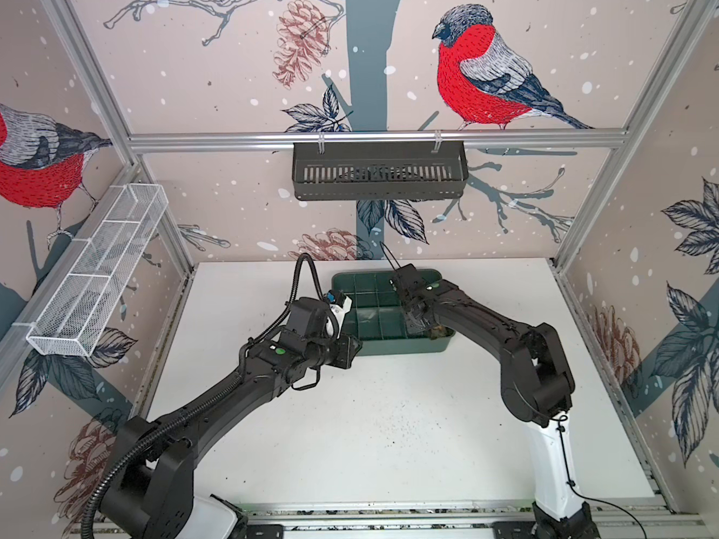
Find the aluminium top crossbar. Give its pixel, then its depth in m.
(423, 140), 0.922 m
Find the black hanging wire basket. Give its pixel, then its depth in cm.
(328, 175), 106.8 cm
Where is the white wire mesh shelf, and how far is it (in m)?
(71, 322), 0.706 m
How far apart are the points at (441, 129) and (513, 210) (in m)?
0.34
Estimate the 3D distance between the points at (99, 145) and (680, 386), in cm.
134.7
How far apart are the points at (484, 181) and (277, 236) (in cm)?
61.4
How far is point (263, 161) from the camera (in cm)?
101.6
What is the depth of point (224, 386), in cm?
53.1
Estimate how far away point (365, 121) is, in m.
0.95
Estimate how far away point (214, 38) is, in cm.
80.9
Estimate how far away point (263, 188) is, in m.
1.07
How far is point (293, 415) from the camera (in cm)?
92.1
